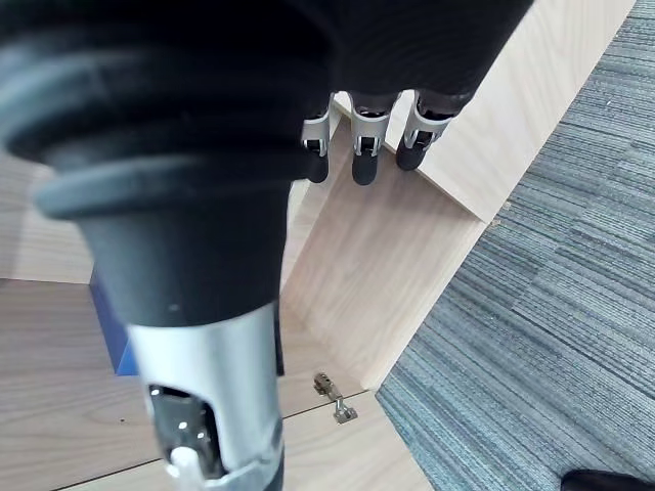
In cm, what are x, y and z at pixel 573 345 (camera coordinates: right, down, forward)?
(41.2, 14.2, 49.3)

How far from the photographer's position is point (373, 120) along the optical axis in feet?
0.472

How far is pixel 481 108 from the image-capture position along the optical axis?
14.96 inches

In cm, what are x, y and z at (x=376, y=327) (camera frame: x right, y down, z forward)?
(12.2, 14.9, 65.3)

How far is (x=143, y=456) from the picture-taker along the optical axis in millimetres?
325

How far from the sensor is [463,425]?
0.580 m

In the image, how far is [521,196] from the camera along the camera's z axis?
571 millimetres

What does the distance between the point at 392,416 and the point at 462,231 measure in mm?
419

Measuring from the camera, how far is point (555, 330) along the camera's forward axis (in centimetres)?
51.1

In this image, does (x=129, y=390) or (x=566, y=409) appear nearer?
(x=129, y=390)

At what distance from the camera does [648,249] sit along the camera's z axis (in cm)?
44.8

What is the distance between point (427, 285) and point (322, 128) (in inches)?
20.47

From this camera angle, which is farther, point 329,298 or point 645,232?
point 329,298

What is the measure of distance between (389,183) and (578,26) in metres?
0.372

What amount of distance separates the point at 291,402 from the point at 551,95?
64.0 cm

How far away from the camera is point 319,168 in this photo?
14.1 cm

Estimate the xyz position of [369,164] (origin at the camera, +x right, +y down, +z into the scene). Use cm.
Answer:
(3.4, -6.1, 20.3)

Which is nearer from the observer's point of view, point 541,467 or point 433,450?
point 541,467

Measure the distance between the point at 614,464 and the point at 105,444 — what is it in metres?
0.677

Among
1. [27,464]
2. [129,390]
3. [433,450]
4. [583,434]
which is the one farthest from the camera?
[433,450]

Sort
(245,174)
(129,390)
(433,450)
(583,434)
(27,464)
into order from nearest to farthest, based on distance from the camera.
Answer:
(245,174) < (27,464) < (129,390) < (583,434) < (433,450)

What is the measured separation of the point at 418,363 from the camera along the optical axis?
0.652m

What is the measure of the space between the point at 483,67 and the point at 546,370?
0.611 meters
